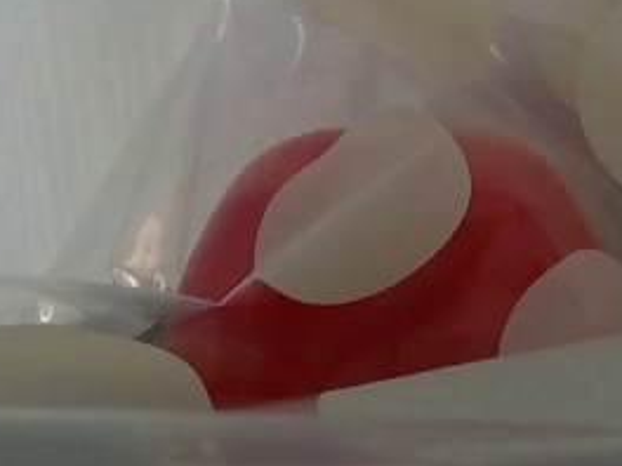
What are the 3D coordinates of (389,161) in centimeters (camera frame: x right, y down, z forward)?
(0.9, -0.9, 10.8)

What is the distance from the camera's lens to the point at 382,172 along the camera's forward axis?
0.353 ft

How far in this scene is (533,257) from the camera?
0.342ft

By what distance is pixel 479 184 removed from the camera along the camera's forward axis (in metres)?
0.107

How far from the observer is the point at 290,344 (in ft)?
0.335

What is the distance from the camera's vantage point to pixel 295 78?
0.550 feet

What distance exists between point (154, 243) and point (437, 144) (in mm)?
101

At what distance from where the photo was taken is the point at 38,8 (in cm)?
19.4

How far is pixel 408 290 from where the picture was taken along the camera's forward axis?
0.103 meters

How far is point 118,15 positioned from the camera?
184mm

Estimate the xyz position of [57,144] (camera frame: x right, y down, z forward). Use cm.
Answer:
(-5.3, -1.9, 20.2)

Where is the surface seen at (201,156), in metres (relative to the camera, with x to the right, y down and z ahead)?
(-0.021, -0.015, 0.184)

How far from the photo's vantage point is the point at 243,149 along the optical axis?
0.177 m

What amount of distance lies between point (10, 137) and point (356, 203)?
0.125m
